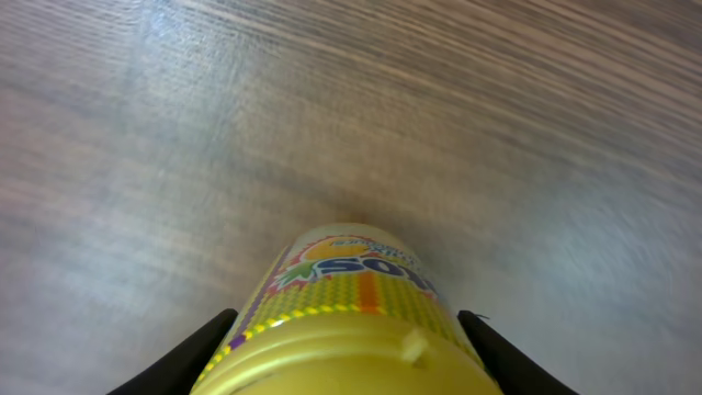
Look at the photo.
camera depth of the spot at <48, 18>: 13 cm
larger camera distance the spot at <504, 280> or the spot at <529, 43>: the spot at <504, 280>
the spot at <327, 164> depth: 14 cm
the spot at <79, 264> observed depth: 15 cm
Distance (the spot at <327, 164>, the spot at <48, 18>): 12 cm
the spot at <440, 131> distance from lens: 14 cm
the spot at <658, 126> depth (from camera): 14 cm
